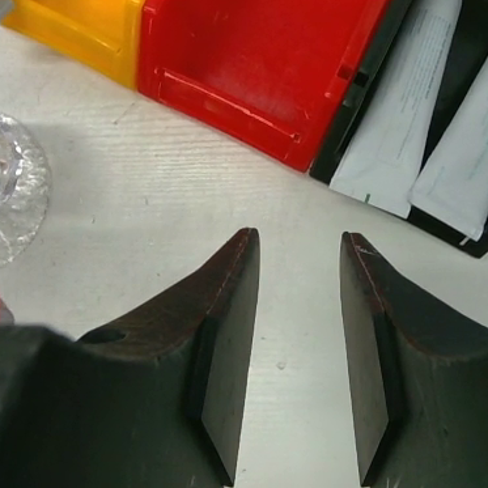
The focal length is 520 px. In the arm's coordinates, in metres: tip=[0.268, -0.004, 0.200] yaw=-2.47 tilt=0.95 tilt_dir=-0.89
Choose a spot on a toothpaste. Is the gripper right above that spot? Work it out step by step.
Toothpaste: at (457, 185)
Spot straight below the gripper: (303, 230)
Gap right in the image ≈ 0.091 m
Gap up in the image ≈ 0.028 m
Image right, in the arm's axes = (cos(yaw), sin(yaw)) = (cos(-2.47), sin(-2.47)) = (-0.783, -0.622)
Image up, in the arm's axes = (-sin(yaw), cos(yaw)) = (0.622, -0.783)
Move = gap right × image right + gap up × image up = 0.091 × (-0.783, -0.622) + 0.028 × (0.622, -0.783) = (-0.054, -0.079) m
New position = tip + move = (0.268, -0.004) + (-0.054, -0.079) = (0.214, -0.083) m
Length of the move = √((-0.054)² + (-0.079)²) = 0.096 m
Lined up (within 0.02 m)? 0.096 ≥ 0.02, so no
